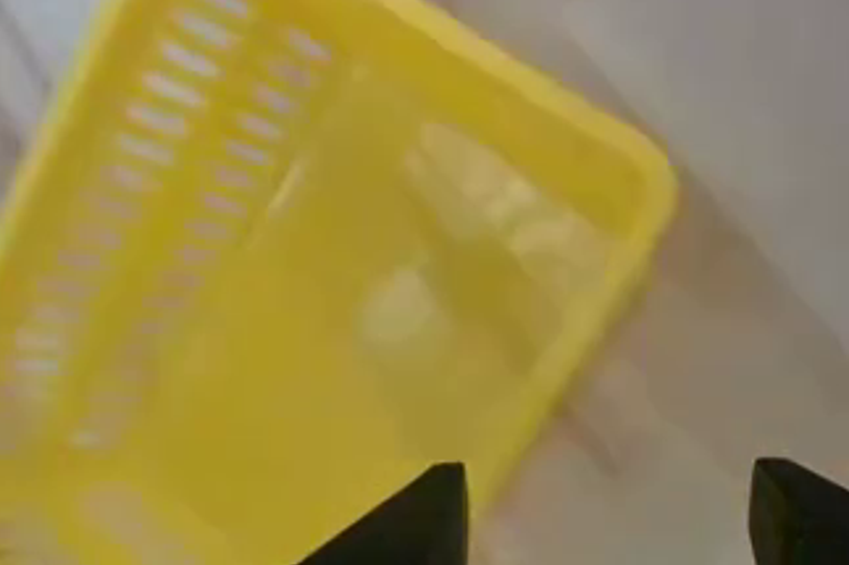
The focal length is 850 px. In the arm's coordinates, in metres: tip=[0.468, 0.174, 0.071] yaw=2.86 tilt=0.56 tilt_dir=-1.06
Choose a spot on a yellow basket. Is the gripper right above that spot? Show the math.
Yellow basket: at (261, 400)
Going straight down, the gripper lands at: (718, 458)
Gap right in the picture ≈ -0.109 m
Gap up in the picture ≈ 0.011 m
Picture right, in the arm's axes = (cos(yaw), sin(yaw)) = (cos(2.86), sin(2.86)) = (-0.961, 0.278)
Picture up, in the arm's axes = (-sin(yaw), cos(yaw)) = (-0.278, -0.961)
Move = gap right × picture right + gap up × picture up = -0.109 × (-0.961, 0.278) + 0.011 × (-0.278, -0.961) = (0.102, -0.041) m
Target = tip + move = (0.468, 0.174) + (0.102, -0.041) = (0.570, 0.133) m
Distance to move = √(0.102² + (-0.041)²) = 0.110 m
Lined up (within 0.02 m)? 0.110 ≥ 0.02, so no
